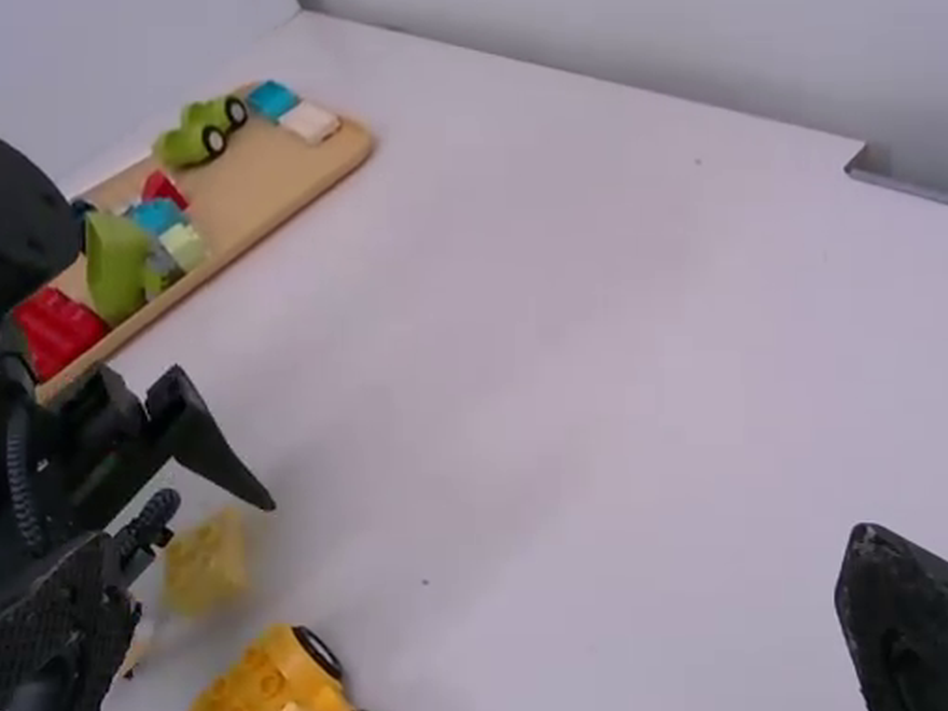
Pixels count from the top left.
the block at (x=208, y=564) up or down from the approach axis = down
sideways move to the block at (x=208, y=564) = left 13 cm
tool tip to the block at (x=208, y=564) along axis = 18 cm
